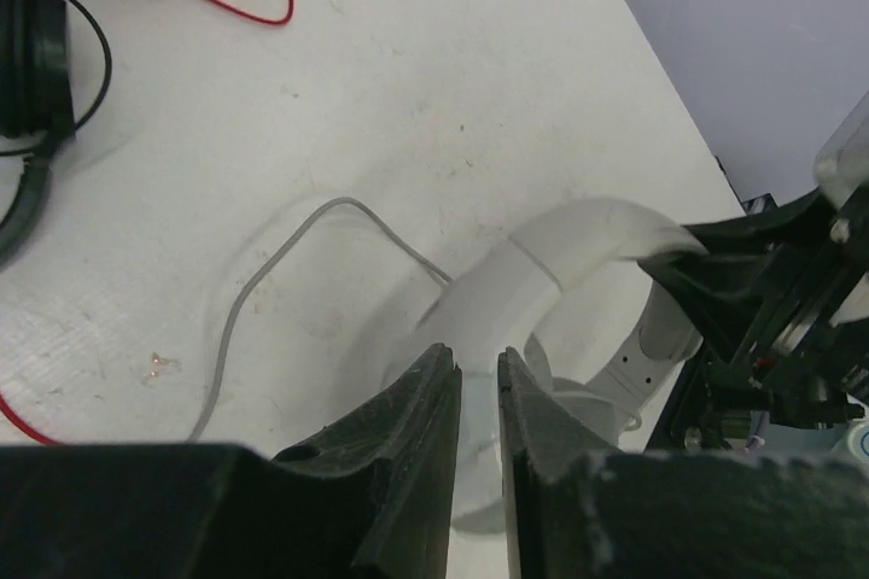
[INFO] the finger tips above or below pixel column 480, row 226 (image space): below
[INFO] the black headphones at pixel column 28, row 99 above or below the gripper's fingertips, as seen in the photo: above
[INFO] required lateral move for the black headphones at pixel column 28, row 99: left
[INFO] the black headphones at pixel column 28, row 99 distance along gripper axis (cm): 11.7
